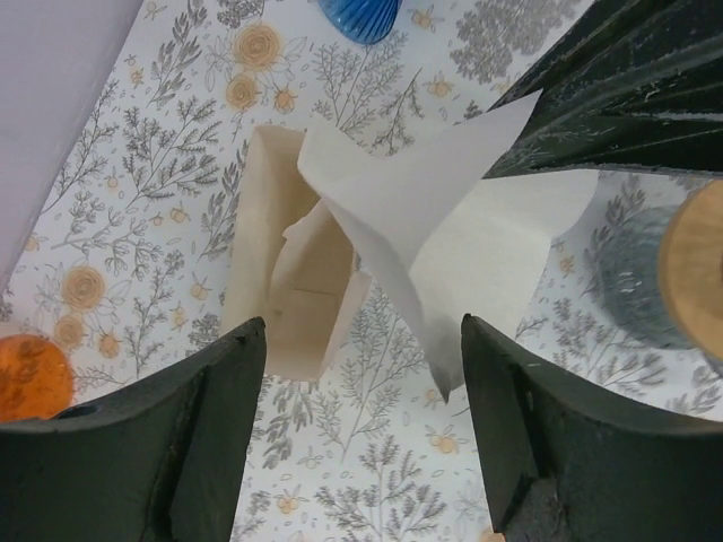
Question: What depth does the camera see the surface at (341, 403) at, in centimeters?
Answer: 36.7 centimeters.

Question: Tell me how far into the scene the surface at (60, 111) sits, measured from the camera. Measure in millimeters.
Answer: 372 millimeters.

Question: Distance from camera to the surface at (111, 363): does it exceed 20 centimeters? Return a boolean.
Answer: True

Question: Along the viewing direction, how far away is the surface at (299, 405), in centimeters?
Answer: 37.0 centimeters.

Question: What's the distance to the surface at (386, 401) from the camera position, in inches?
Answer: 14.4 inches.

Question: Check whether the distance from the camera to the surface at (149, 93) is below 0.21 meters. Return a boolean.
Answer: False

